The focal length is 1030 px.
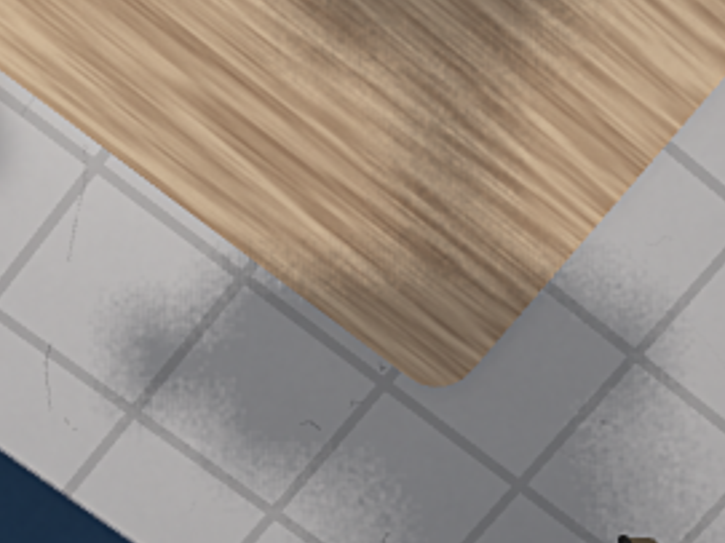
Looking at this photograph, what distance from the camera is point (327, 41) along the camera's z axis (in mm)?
233

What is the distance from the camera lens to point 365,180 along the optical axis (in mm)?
243

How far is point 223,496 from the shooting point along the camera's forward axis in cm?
26.7

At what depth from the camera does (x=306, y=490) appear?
0.268m

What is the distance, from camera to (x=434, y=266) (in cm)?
25.0

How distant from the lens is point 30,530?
32.34 inches

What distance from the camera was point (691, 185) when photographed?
25.0cm
